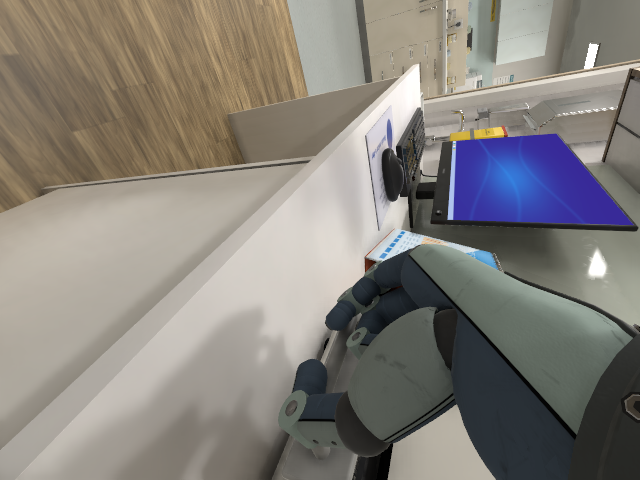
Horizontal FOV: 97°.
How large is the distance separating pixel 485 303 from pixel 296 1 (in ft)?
8.31

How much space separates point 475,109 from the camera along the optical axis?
1.73m

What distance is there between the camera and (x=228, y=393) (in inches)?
7.35

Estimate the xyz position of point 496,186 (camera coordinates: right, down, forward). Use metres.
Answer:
(0.466, -0.141, 0.746)

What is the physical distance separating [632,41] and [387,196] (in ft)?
12.93

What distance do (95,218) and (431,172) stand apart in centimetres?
123.5

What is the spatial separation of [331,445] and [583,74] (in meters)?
2.21

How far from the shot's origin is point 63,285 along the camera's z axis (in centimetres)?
26.9

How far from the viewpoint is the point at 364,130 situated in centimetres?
44.4

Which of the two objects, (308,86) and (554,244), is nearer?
(554,244)

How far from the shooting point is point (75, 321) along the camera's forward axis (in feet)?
0.70

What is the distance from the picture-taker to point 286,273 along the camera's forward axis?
0.25 meters

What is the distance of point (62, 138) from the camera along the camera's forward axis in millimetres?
818

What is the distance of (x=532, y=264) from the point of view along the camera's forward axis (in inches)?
27.29

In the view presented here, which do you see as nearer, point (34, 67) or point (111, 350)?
point (111, 350)

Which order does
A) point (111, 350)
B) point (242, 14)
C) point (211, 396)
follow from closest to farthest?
1. point (111, 350)
2. point (211, 396)
3. point (242, 14)

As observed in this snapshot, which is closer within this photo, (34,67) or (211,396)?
(211,396)

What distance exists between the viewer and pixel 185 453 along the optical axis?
15.7cm

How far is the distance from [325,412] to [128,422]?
0.329 ft

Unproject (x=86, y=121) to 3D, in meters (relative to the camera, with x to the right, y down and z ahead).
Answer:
(-0.718, -0.365, 0.870)

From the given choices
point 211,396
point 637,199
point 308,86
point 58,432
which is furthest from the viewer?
point 308,86

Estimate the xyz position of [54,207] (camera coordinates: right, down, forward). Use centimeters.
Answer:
(-52.5, -6.4, 55.9)

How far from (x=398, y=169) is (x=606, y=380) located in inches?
20.91
